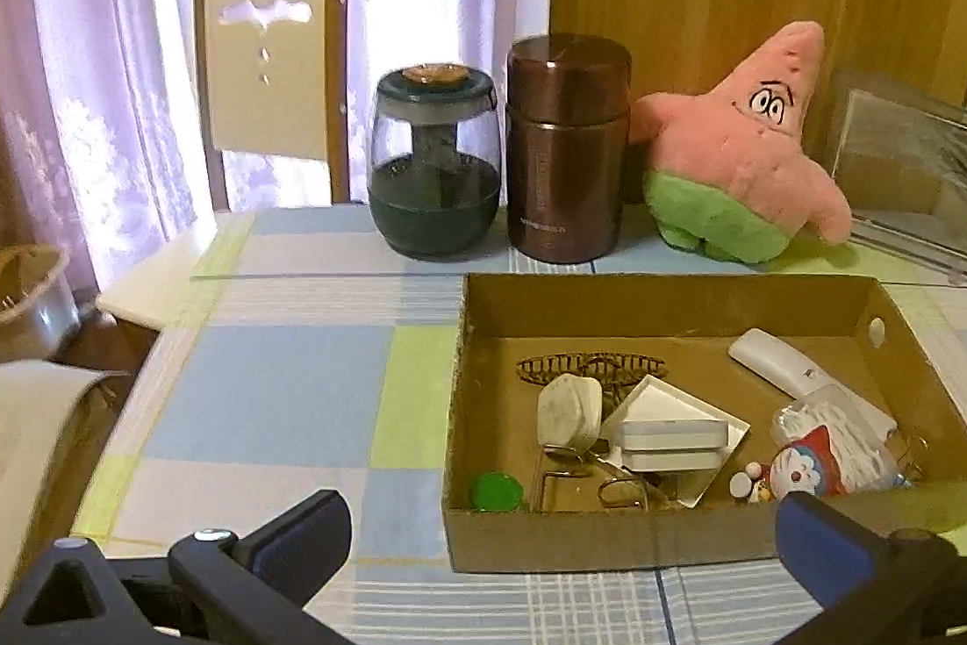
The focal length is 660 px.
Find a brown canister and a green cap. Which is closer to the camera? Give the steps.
Brown canister: pixel (568, 149), depth: about 54.4 cm
Green cap: pixel (496, 491), depth: about 36.8 cm
Comparison: 36.8 < 54.4
Closer: green cap
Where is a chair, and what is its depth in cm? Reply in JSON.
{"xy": [272, 70], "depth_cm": 109.8}
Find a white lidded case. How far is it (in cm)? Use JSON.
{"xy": [676, 443], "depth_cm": 37.2}
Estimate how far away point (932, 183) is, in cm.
60.9
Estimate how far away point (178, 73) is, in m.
1.246
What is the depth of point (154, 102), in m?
1.273
